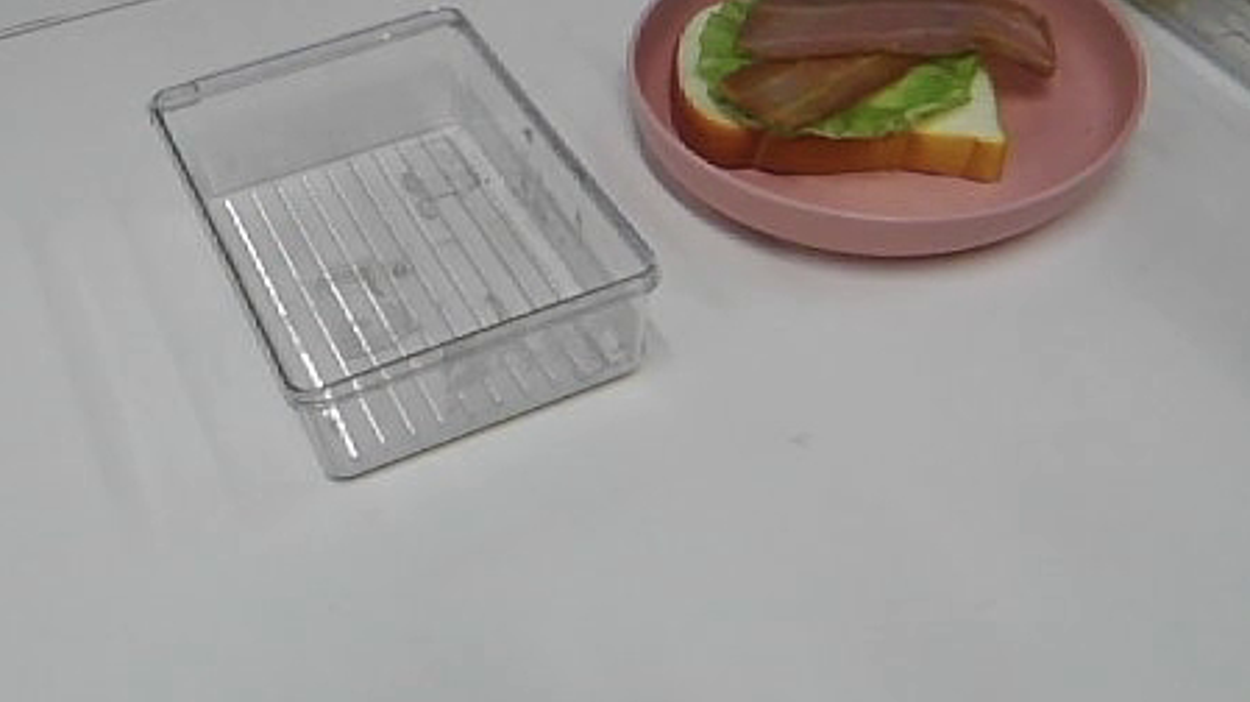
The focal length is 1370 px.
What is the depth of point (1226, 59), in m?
0.605
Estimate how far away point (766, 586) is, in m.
0.436
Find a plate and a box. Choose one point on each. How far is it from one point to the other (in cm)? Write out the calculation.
Plate: at (1070, 121), depth ≈ 57.3 cm
Box: at (441, 279), depth ≈ 53.8 cm
Gap in the image plane ≈ 26.7 cm
Depth gap = 57.3 - 53.8 = 3.5 cm
Total distance = √(gap in the image plane² + depth gap²) = √(26.7² + 3.5²) = 26.9 cm
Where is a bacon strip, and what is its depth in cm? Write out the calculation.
Location: (922, 18)
Edges: (751, 14), (1049, 30)
Apparent size = √((1049 - 751)² + (30 - 14)²) = 298 px
Physical size ≈ 12.6 cm
Distance from the camera = focal length × physical size / apparent size = 1370 × 12.6 / 298 = 57.9 cm
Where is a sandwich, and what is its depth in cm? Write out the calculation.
Location: (805, 73)
Edges: (675, 68), (993, 79)
Apparent size = √((993 - 675)² + (79 - 68)²) = 318 px
Physical size ≈ 12.9 cm
Distance from the camera = focal length × physical size / apparent size = 1370 × 12.9 / 318 = 55.6 cm
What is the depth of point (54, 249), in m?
0.559
